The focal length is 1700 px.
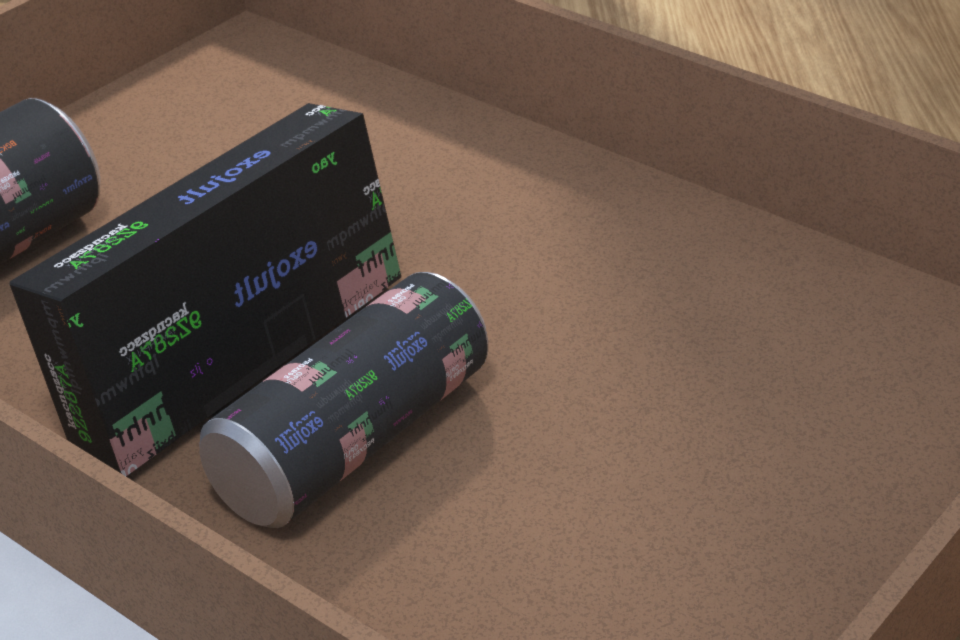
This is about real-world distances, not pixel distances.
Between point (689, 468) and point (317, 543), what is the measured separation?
16.2cm

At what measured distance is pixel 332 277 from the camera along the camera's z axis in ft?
2.609

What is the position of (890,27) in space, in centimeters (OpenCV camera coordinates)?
(25.3, -18.0, 104.4)

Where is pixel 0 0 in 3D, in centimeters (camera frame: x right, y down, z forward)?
(-31.4, -20.9, 111.0)

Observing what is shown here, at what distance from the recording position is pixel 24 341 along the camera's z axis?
81.3cm

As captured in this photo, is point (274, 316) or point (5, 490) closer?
point (5, 490)

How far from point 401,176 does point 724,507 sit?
298mm

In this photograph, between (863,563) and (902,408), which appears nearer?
(863,563)

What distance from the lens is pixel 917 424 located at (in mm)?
746

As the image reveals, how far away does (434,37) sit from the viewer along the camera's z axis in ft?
3.204

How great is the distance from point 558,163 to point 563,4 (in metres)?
0.197

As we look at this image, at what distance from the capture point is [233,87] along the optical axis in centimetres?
100.0

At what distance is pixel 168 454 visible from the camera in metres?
0.745

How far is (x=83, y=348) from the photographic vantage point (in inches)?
27.28

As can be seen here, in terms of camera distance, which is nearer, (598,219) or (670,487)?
(670,487)

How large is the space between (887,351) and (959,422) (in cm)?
5.5

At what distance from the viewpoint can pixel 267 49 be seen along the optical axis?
1.035 metres
